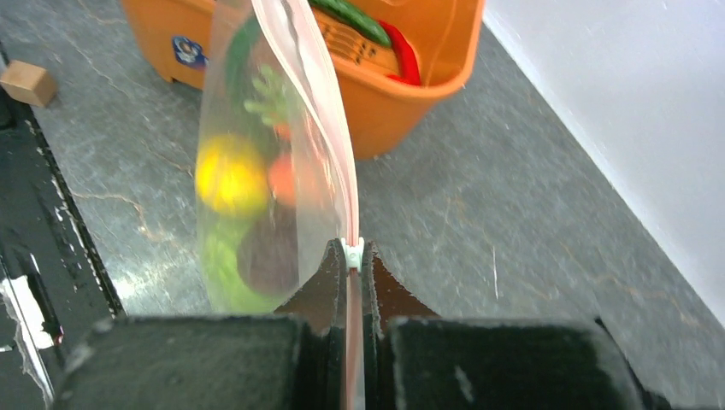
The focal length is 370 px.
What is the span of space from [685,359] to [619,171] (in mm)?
299

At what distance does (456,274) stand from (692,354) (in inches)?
15.33

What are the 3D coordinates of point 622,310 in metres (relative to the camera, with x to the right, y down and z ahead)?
(0.377, 0.150, 0.527)

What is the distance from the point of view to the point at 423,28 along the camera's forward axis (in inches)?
20.91

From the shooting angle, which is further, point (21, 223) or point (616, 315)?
point (616, 315)

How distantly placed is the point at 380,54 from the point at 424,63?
6.7cm

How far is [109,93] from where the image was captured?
0.42 m

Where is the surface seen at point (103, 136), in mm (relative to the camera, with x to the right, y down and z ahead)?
(-282, -77, 401)

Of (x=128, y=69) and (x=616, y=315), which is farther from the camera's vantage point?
(x=616, y=315)

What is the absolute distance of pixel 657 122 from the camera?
562 mm

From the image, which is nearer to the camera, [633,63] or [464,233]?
[464,233]

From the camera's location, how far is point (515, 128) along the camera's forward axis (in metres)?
0.60

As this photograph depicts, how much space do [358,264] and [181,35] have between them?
1.134ft

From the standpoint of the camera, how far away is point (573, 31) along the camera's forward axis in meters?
0.60

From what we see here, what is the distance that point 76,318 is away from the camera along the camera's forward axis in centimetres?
33.1

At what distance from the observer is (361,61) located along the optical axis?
0.53 metres

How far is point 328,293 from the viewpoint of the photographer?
92 millimetres
